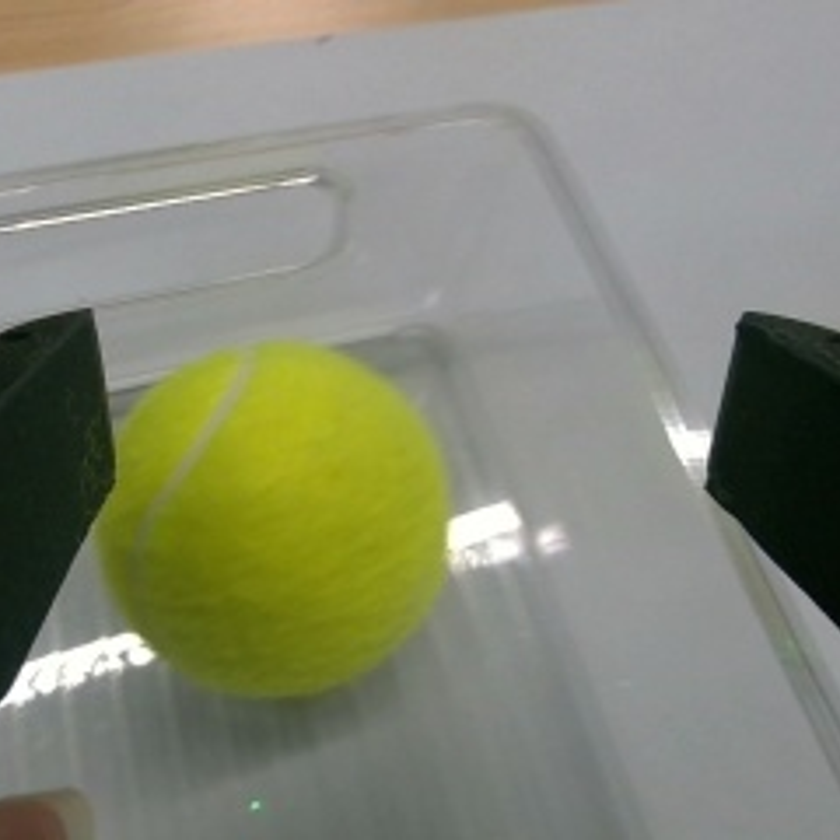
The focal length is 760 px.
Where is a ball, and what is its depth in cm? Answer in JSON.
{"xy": [278, 523], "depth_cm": 11.9}
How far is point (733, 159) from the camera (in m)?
0.256
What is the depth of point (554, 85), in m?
0.264
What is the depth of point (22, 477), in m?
0.079
